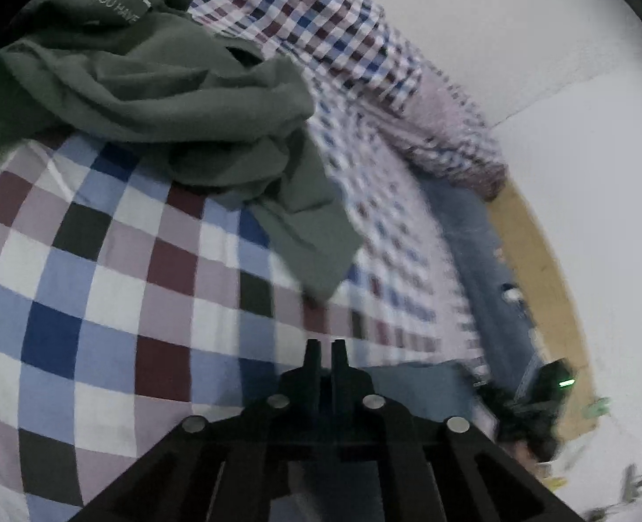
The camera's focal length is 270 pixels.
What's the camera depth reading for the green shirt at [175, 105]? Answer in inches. 3.6
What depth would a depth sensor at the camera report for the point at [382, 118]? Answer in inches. 24.2
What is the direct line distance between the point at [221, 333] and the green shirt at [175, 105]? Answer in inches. 4.2
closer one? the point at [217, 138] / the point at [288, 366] point at [217, 138]
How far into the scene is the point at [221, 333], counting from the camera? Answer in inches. 4.6
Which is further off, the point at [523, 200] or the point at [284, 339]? point at [523, 200]
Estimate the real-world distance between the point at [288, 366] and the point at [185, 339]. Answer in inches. 2.3
